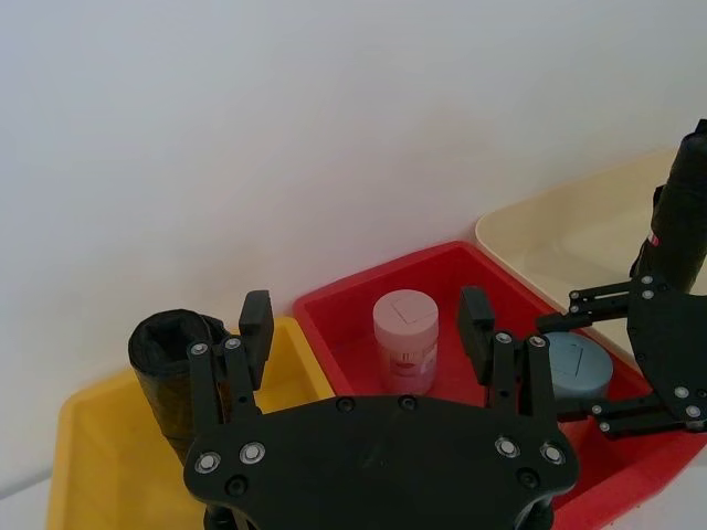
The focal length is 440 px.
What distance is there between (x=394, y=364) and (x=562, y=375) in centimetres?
12.1

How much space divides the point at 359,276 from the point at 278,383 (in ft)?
0.389

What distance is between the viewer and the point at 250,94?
27.9 centimetres

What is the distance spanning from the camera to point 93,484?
0.294m

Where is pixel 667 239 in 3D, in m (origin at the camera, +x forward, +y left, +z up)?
(0.367, -0.269, 0.023)

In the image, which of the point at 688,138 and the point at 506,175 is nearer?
the point at 688,138

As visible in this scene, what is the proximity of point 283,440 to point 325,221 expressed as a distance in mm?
259

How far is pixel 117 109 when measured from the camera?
246 mm

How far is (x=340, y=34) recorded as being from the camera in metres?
0.288

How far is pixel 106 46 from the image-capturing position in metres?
0.231

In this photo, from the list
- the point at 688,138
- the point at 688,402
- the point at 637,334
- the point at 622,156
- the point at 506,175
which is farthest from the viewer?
the point at 622,156

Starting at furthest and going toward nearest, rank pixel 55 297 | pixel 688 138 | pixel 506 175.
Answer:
pixel 506 175, pixel 688 138, pixel 55 297

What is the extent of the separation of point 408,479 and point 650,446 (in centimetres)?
25.7

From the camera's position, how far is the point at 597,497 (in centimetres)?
22.9

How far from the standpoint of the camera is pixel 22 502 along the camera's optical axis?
0.330 metres

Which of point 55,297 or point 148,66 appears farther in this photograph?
point 55,297

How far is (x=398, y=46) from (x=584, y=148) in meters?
0.264

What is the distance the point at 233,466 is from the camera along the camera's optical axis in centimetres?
10.4

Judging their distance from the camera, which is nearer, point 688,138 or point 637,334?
point 637,334

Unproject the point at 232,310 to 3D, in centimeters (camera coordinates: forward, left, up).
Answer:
(35.1, 9.6, -3.6)

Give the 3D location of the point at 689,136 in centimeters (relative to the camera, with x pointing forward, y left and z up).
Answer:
(33.1, -26.0, 10.0)

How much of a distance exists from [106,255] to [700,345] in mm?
338

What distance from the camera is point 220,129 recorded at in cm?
28.1
